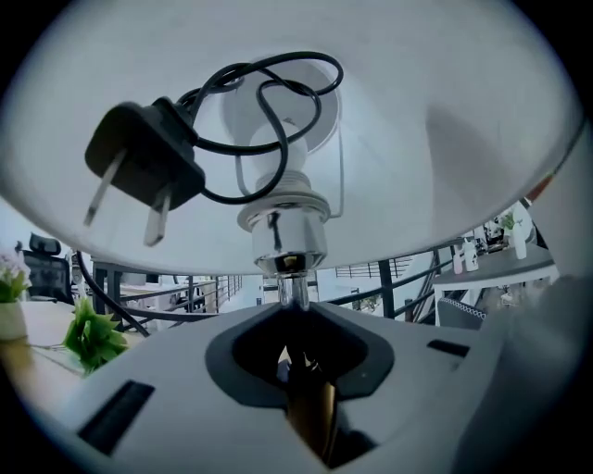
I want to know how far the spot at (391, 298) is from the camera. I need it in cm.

Approximately 74.5 cm.

